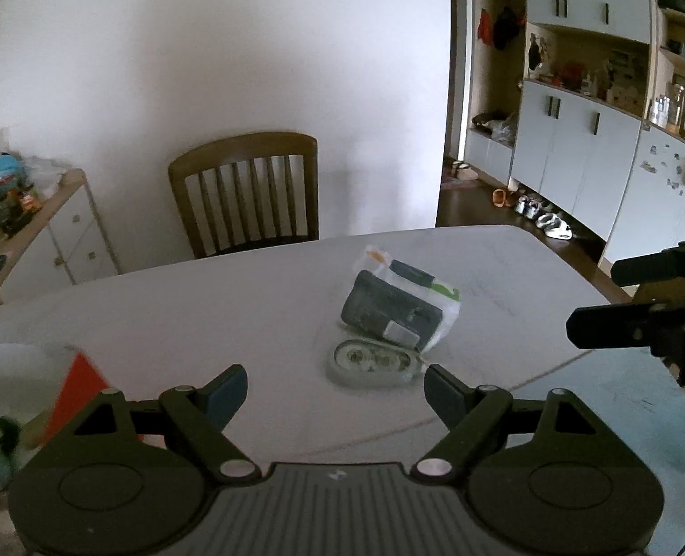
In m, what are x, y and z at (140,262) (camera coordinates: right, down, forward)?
(-0.725, -0.063, 1.056)

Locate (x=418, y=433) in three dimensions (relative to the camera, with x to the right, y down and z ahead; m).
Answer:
(0.061, 0.124, 0.244)

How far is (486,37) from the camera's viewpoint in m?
2.049

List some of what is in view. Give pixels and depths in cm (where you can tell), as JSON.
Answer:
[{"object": "clear oval case", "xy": [372, 360]}, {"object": "clear plastic bag", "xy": [443, 299]}, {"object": "dark pouch", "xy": [388, 311], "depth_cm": 30.9}]

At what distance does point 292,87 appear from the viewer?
2.938 feet

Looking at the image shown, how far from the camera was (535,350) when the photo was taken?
1.000 ft

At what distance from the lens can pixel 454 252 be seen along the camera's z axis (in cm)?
44.6

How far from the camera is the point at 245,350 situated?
1.034 feet

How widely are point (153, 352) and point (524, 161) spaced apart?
2518 mm

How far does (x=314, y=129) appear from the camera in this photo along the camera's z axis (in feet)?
3.277

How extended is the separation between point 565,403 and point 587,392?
26.2 centimetres

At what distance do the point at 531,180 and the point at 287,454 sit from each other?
8.120 feet

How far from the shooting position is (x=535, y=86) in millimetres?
1725

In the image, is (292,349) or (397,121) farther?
(397,121)

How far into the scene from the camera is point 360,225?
126.8 cm

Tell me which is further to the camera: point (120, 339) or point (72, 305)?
point (72, 305)

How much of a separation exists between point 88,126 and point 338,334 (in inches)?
40.11

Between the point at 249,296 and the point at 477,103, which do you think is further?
the point at 477,103
